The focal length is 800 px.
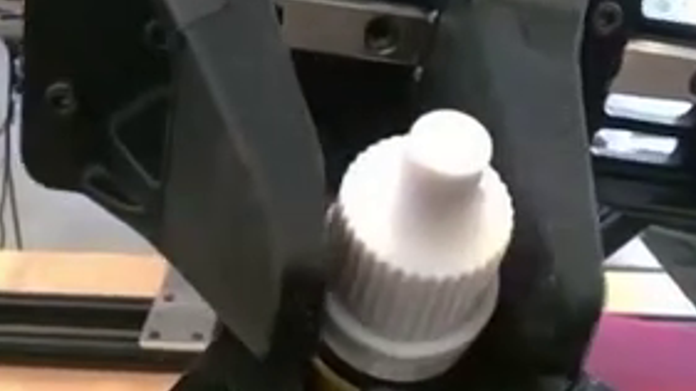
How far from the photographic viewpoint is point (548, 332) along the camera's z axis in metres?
0.081

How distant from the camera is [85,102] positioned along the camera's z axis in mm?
125

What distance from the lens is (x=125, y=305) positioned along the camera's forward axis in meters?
0.606

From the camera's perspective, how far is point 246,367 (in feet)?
0.253

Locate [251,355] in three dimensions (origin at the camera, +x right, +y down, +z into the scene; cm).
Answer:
(-1.0, 1.6, 8.0)

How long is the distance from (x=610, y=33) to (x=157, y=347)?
1.533ft

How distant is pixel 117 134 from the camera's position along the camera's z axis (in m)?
0.128

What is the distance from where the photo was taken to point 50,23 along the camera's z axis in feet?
0.380

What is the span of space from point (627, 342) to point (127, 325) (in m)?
0.349

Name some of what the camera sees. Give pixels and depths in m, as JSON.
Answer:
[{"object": "white cap", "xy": [419, 266], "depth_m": 0.075}]

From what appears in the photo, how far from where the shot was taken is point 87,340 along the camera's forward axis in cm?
56.5

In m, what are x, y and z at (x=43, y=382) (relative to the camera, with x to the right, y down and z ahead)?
(-0.210, 0.128, 0.541)

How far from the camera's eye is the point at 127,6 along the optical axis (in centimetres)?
11.5
